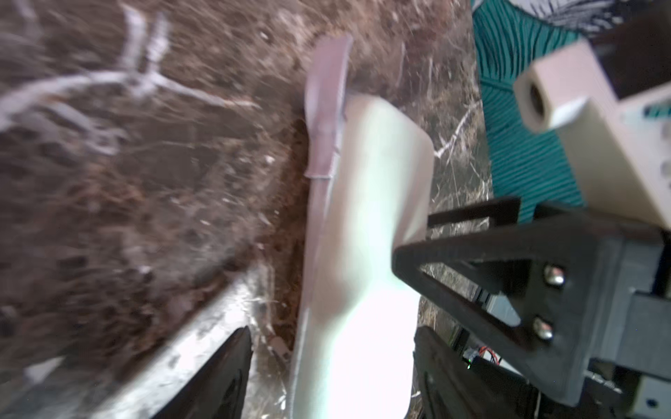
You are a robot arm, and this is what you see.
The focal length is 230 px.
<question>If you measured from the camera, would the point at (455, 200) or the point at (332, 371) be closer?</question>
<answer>The point at (332, 371)</answer>
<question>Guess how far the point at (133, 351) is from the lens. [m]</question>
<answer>0.09 meters</answer>
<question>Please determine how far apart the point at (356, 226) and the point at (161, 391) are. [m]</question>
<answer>0.11 meters</answer>
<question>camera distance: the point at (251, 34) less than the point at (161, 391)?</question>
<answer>No</answer>
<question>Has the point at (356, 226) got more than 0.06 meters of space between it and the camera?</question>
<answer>Yes</answer>
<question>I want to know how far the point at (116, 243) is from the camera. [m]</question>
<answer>0.09 meters</answer>
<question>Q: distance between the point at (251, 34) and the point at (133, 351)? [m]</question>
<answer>0.14 meters</answer>
